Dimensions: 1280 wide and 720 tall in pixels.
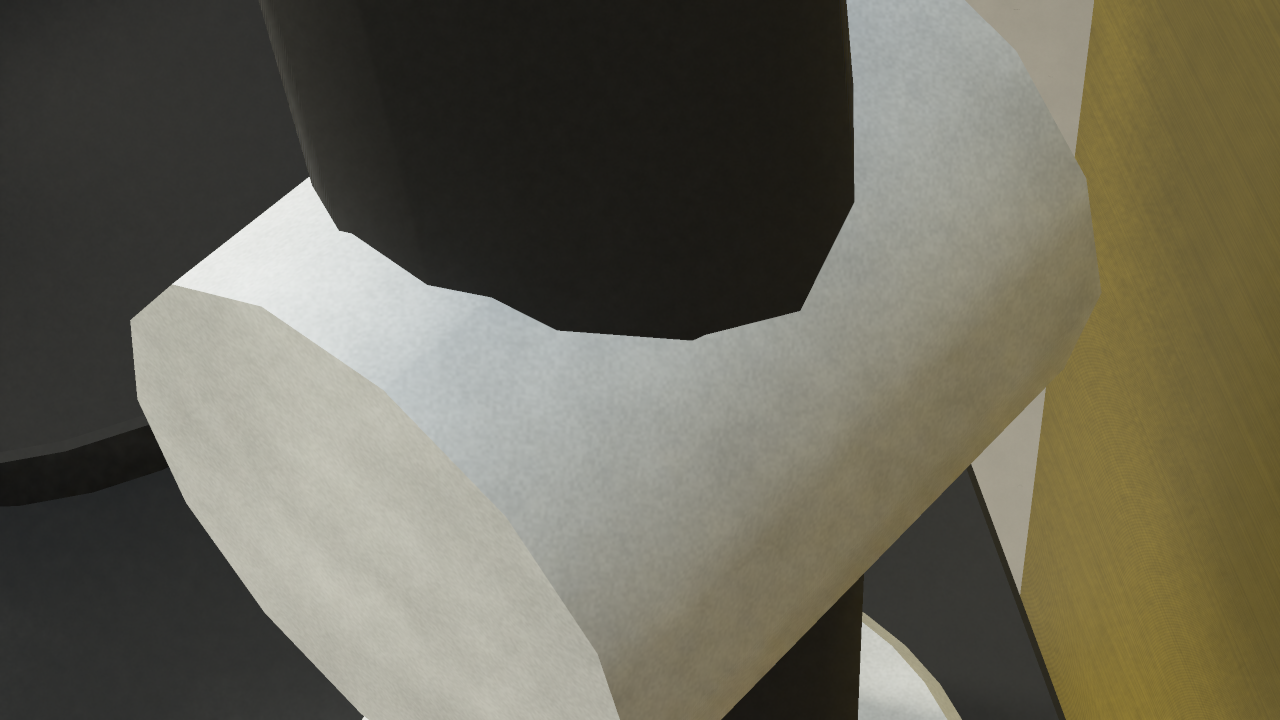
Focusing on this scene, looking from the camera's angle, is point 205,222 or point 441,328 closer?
point 441,328

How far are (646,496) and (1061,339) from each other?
8.8 centimetres

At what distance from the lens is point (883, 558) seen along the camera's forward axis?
1.886 feet

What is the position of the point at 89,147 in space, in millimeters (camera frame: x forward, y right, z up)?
(663, -142, 55)

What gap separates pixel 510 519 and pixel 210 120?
371 millimetres

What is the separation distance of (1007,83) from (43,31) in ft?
1.286

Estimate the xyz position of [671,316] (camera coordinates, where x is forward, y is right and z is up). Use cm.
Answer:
(33.2, 0.4, 0.6)

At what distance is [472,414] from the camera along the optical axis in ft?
1.059

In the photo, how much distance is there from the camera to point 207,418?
37.0 cm

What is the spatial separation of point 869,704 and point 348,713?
0.386ft

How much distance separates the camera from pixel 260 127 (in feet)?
2.183

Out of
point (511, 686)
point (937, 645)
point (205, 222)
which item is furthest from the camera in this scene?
point (205, 222)

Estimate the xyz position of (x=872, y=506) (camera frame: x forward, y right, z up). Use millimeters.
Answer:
(362, 33, -21)

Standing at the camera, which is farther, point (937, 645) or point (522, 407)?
point (937, 645)

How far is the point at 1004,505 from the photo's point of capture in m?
1.671

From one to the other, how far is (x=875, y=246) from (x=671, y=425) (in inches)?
1.65

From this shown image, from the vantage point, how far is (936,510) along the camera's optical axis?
1.912 feet

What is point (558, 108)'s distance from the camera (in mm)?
305

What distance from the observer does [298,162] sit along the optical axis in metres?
0.657

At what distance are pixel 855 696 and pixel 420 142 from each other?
0.548 feet

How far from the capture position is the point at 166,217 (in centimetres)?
64.6

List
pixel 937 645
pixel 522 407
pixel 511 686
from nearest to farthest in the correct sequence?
pixel 522 407 < pixel 511 686 < pixel 937 645
